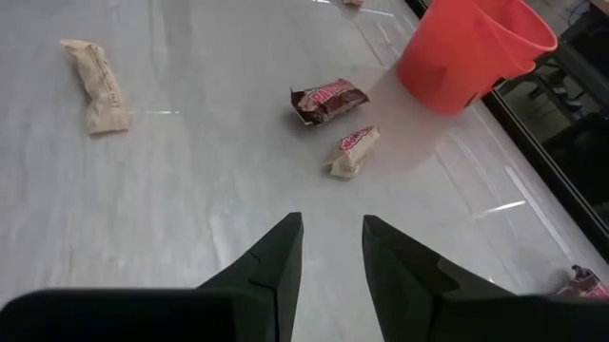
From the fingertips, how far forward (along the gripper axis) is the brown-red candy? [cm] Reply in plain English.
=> The along-axis distance from the fingertips to the brown-red candy works out to 18.2 centimetres.
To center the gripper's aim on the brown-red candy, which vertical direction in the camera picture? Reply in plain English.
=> To face the brown-red candy head-on, the arm should shift in its camera frame up.
